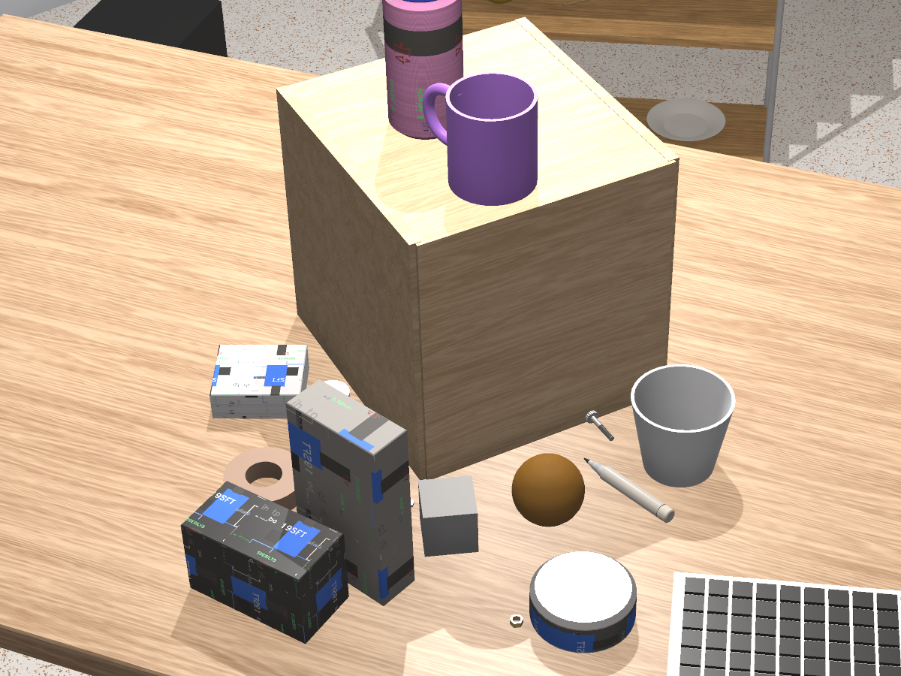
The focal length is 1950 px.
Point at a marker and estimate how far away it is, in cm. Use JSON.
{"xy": [633, 491], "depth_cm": 166.3}
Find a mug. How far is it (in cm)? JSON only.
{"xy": [484, 145], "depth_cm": 153.9}
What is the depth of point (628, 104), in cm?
382.3
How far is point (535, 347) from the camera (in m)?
1.665
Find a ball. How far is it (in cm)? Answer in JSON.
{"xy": [548, 490], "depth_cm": 160.9}
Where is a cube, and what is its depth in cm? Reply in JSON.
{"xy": [448, 516], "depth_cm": 159.9}
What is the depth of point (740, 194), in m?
2.017
